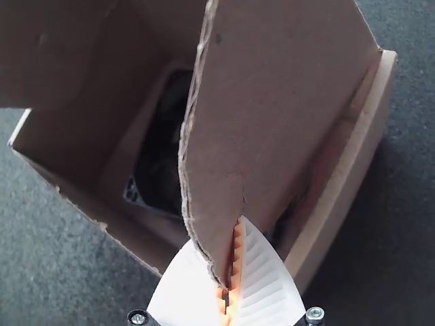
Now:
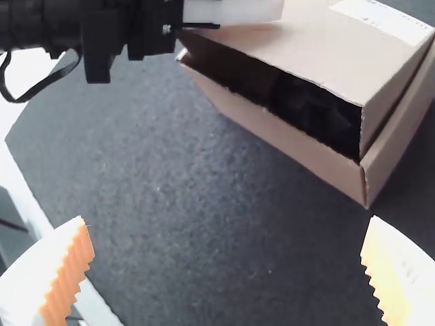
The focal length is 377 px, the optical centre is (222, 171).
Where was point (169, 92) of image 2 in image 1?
hidden
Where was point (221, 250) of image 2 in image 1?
out of view
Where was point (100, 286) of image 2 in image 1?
out of view
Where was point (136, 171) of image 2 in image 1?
[12, 254]
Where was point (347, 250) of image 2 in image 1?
out of view
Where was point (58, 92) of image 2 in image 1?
out of view
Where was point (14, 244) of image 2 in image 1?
out of view
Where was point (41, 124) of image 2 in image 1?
out of view
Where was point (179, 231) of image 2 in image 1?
out of view
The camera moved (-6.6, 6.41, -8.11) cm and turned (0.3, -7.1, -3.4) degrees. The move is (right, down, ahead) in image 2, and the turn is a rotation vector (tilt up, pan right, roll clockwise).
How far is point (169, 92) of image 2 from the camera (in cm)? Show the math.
Same point in image 1: hidden, so can't triangulate
Depth: about 39.3 cm
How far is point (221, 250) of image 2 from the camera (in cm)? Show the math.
Same point in image 1: out of view, so can't triangulate
Depth: about 30.7 cm
